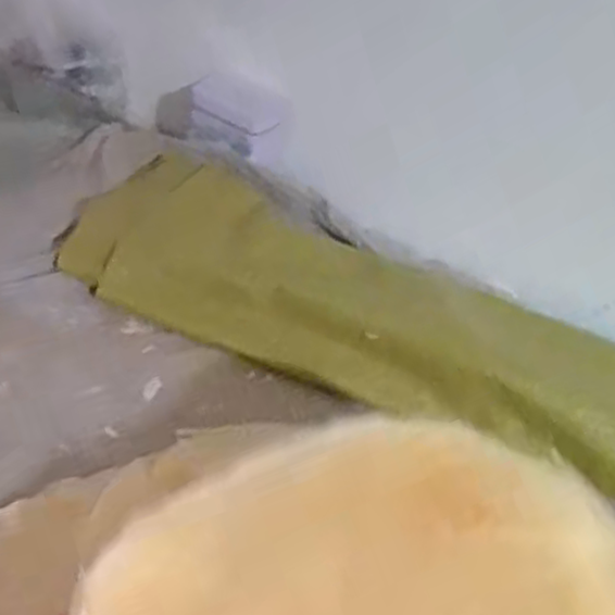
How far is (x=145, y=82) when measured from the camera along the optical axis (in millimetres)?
1294

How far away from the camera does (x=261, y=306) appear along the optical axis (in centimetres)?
89.7

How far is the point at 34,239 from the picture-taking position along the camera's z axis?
3.185ft

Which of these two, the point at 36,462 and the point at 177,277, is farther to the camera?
the point at 177,277

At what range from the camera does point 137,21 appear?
4.007 feet

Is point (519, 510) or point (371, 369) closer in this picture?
point (519, 510)

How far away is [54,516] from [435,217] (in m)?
0.917

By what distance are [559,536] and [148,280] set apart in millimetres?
575

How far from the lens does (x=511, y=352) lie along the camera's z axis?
0.859m

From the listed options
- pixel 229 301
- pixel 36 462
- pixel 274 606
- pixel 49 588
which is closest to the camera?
pixel 274 606

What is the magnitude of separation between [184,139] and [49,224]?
225 mm

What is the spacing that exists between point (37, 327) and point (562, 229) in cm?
89.2

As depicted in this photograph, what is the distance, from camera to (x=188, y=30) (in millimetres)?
1222

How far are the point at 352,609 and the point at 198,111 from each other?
2.549 ft

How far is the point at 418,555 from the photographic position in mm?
529

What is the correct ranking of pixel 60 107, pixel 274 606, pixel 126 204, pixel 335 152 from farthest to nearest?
pixel 335 152, pixel 60 107, pixel 126 204, pixel 274 606

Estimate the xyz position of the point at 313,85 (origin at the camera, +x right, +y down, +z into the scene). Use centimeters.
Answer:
(0.4, -33.5, 127.7)

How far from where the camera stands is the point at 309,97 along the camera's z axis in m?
1.290

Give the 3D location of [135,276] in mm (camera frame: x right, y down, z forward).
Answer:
(-206, -34, 931)

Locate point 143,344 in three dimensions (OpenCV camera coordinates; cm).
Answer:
(-18.7, 4.4, 88.4)

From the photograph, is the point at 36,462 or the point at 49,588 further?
the point at 36,462

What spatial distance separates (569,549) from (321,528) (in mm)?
165

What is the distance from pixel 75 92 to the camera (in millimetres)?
1173
